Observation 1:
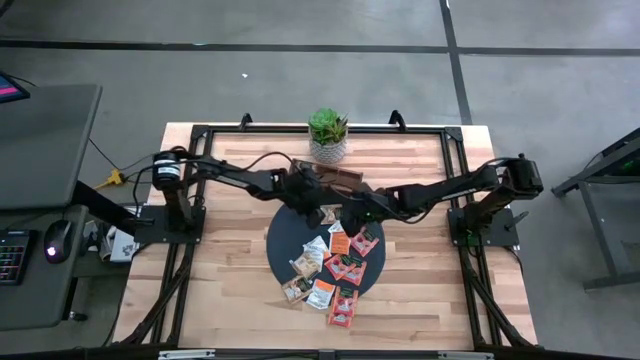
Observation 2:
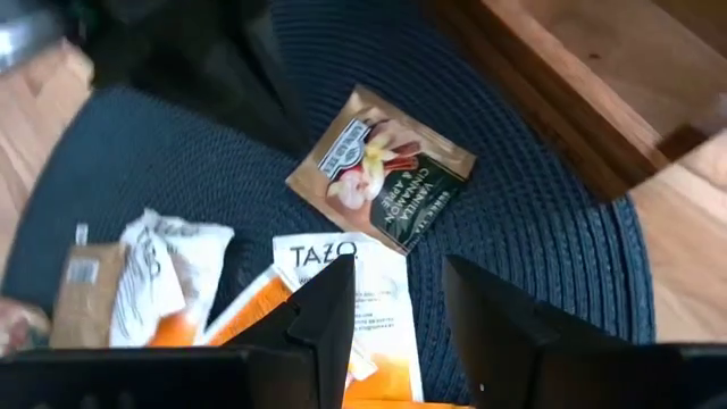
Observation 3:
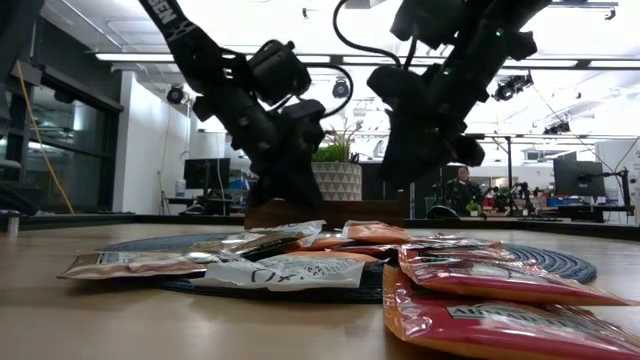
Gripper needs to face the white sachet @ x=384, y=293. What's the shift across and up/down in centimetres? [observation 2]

0.4 centimetres to the left and 4.4 centimetres down

